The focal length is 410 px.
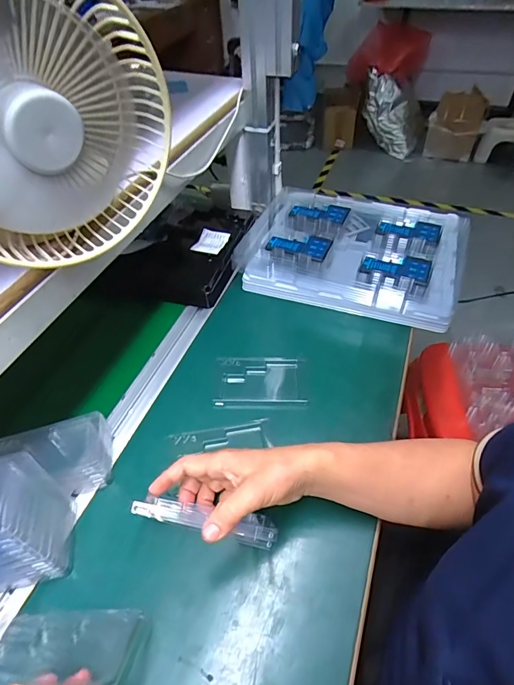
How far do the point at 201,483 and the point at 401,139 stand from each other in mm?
2428

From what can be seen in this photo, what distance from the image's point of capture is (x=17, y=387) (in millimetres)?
911

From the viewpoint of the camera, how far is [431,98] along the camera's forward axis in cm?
229.2

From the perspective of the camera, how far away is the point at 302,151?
2.539m

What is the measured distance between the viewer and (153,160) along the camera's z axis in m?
0.370

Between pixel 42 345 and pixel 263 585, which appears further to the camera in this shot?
pixel 42 345

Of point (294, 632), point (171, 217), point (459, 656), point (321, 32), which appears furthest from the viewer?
point (321, 32)

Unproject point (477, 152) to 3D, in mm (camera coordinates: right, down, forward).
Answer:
(1105, -952, 2052)

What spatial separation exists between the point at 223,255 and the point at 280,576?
47.1cm

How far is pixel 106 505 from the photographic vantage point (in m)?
0.449

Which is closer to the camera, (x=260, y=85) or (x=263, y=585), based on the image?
(x=263, y=585)

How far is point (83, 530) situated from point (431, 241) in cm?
61.7

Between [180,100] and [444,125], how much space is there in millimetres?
1859

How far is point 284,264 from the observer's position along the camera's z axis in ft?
2.060

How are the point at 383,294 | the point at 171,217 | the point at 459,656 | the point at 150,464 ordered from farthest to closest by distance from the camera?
the point at 171,217
the point at 383,294
the point at 150,464
the point at 459,656

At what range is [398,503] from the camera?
40.0 centimetres

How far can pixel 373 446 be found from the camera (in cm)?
41.4

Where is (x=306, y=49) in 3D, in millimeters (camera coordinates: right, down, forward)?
(277, -1625, 2276)

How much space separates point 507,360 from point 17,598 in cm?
87.6

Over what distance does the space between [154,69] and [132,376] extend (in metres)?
0.793

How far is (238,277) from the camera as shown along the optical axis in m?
0.666

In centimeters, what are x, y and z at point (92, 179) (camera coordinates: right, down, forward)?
(-14.8, -14.7, 37.0)

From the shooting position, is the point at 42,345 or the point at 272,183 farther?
the point at 42,345
